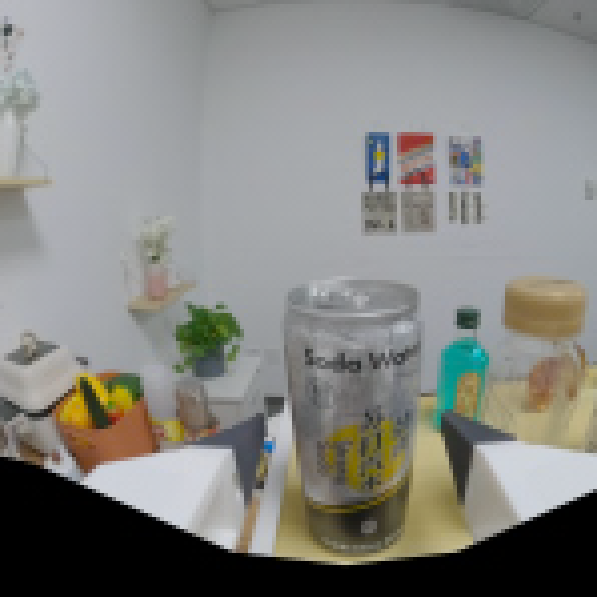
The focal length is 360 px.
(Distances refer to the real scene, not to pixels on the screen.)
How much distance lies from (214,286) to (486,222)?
5.428ft

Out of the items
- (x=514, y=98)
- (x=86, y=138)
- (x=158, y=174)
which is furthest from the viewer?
(x=514, y=98)

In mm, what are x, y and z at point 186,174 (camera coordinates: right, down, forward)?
(-612, -634, 1710)

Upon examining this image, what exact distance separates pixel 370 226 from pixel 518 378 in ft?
5.971

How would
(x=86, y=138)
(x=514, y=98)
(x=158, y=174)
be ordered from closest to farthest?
1. (x=86, y=138)
2. (x=158, y=174)
3. (x=514, y=98)

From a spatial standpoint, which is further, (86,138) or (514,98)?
(514,98)

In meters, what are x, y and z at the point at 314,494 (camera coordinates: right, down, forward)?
(0.004, 0.092, 0.144)

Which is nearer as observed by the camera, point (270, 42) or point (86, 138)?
point (86, 138)

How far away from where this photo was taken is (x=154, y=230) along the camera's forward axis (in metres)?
1.246

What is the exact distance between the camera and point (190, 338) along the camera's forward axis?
135.2cm

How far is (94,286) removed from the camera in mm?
1038

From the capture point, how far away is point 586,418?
0.212 meters

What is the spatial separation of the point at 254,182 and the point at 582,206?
2.111 meters

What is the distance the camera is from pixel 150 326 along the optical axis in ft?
4.686

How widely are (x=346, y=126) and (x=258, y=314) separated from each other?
1.196m

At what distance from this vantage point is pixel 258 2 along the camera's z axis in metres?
1.543

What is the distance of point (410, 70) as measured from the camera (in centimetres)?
160.6

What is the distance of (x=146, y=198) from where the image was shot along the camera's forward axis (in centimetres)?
134.5

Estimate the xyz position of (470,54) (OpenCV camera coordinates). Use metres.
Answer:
(0.999, -1.446, 1.521)

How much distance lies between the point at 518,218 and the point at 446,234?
0.487 metres

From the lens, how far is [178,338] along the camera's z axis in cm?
132.9

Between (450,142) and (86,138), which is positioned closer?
(86,138)

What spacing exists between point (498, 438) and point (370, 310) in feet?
0.204
